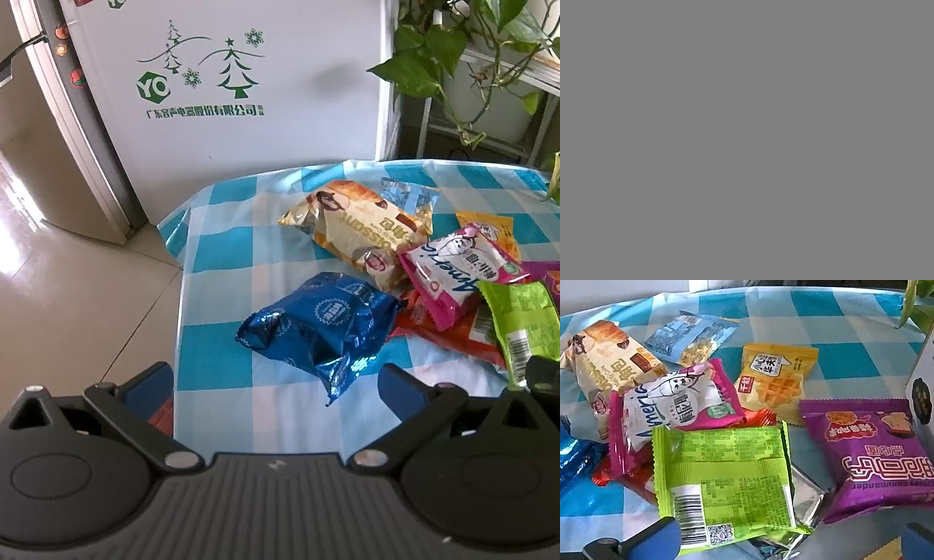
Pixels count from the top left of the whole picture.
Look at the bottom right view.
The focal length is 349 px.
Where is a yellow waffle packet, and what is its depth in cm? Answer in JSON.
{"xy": [776, 379], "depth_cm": 27.7}
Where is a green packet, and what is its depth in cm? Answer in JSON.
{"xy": [722, 479], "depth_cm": 17.6}
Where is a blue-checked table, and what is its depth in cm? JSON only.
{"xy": [849, 316], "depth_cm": 38.5}
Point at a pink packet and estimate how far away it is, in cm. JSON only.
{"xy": [672, 410], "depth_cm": 20.2}
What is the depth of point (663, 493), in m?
0.167
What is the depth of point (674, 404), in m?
0.206
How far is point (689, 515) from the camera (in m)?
0.162
